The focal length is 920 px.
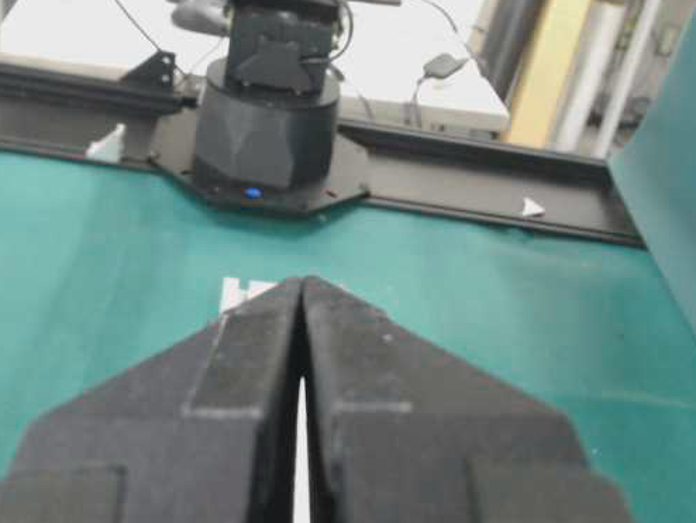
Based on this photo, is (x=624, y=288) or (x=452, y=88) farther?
(x=452, y=88)

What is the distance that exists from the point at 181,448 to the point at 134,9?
122.3 centimetres

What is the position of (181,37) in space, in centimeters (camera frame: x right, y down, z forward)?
(-21.2, -28.5, 115.7)

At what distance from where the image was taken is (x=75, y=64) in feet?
3.346

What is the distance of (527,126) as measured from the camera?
181.7 cm

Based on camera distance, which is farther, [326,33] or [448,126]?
[448,126]

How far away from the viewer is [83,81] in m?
0.921

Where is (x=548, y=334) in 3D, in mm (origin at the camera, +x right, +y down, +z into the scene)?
(157, 57, 726)

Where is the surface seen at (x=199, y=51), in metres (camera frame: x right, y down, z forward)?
(-0.184, -0.261, 1.131)

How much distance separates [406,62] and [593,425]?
75.8cm

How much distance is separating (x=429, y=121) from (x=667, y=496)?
0.674m

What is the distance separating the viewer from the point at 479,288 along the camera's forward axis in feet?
2.505

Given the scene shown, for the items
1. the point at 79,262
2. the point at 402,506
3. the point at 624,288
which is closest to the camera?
the point at 402,506

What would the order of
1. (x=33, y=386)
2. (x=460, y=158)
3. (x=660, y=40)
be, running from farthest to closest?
(x=660, y=40) > (x=460, y=158) > (x=33, y=386)

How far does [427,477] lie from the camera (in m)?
0.077

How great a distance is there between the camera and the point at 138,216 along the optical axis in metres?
0.741

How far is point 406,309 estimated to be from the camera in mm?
710

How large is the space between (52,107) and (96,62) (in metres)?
0.158

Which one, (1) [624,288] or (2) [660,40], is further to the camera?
(2) [660,40]

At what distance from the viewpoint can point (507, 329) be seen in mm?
719

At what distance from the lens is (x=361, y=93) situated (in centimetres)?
113.6

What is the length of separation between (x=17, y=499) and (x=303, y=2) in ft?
2.156

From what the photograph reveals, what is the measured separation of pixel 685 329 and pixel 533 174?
28.3cm
